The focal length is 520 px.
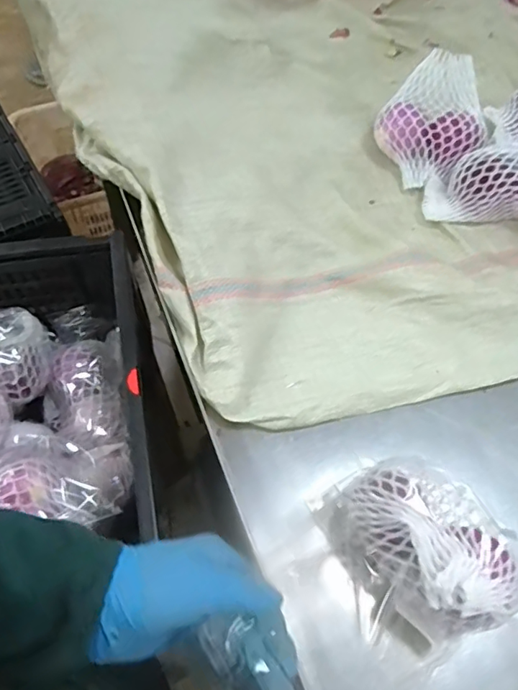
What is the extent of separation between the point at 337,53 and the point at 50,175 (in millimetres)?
1058

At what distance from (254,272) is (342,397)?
0.176 metres

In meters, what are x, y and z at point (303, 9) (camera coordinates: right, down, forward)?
(0.080, -0.600, 0.933)

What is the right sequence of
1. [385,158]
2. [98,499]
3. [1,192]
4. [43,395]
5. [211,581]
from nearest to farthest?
[211,581], [98,499], [43,395], [385,158], [1,192]

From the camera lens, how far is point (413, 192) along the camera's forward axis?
2.454 feet

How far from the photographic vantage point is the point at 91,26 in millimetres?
740

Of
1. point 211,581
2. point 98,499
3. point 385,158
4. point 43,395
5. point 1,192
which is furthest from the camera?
point 1,192

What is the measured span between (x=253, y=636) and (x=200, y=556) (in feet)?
0.199

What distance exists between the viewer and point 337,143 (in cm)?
77.9

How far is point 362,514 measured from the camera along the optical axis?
45.0 cm

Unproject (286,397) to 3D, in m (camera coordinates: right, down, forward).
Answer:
(0.030, 0.058, 0.569)

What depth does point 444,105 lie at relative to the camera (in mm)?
736

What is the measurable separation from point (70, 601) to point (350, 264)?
49.8cm

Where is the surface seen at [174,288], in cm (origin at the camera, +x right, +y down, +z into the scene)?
(-9.3, -6.2, 57.5)

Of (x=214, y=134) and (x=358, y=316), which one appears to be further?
(x=214, y=134)

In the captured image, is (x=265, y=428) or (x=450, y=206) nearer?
(x=265, y=428)

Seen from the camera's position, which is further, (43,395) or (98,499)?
(43,395)

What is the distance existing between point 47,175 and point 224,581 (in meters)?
1.616

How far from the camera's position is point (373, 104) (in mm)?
829

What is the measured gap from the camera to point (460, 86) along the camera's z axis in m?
0.734

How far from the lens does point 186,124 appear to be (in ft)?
2.313

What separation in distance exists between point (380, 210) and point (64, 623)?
61.9 cm

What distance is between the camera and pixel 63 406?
2.235ft
